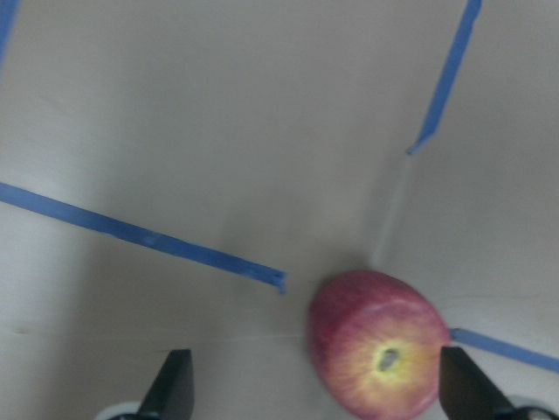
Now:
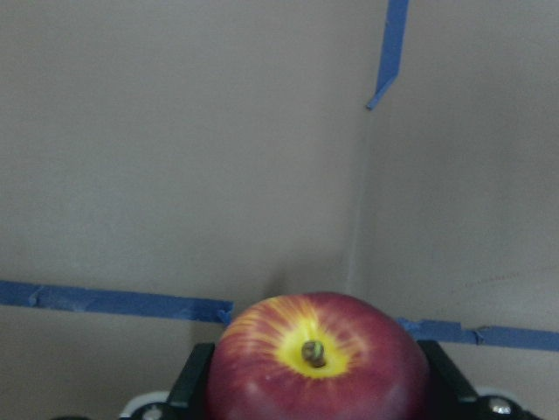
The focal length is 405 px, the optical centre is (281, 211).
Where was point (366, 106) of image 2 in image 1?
[407, 151]
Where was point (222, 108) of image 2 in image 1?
[304, 133]
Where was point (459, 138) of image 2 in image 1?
[471, 187]
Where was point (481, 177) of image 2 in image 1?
[481, 219]
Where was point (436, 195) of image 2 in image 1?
[445, 226]
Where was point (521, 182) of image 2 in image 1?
[510, 229]
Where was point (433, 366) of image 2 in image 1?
on the gripper
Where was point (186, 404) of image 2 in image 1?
on the gripper
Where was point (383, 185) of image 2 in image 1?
[408, 210]
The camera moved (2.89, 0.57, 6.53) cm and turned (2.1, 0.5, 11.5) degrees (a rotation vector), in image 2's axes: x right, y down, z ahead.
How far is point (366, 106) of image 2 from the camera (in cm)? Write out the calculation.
In image 1: (407, 151)
Lens distortion: small
Corrected for the turn = (407, 151) rotated by (-2.1, -0.5, -11.5) degrees = (390, 143)
Disparity in y = 143 - 106 = 37 px
Pixels from centre = 143 - 211 = -68 px
Depth = (focal length * move down - pixels from centre * move ahead) / disparity = (405 * 0.57 - (-68) * 6.53) / 37 = (230.85 - (-444.04)) / 37 = 674.89 / 37 = 18.2 cm
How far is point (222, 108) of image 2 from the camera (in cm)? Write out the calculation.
In image 1: (304, 133)
Lens distortion: small
Corrected for the turn = (304, 133) rotated by (-2.1, -0.5, -11.5) degrees = (286, 146)
Disparity in x = 286 - 222 = 64 px
Pixels from centre = 286 - 281 = 5 px
Depth = (focal length * move right - pixels from centre * move ahead) / disparity = (405 * 2.89 - 5 * 6.53) / 64 = (1170.45 - 32.65) / 64 = 1137.8 / 64 = 17.8 cm
